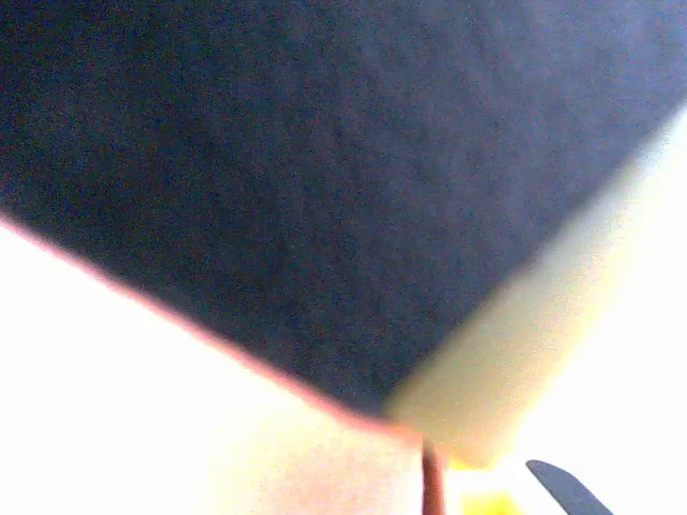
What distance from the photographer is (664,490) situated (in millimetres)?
147
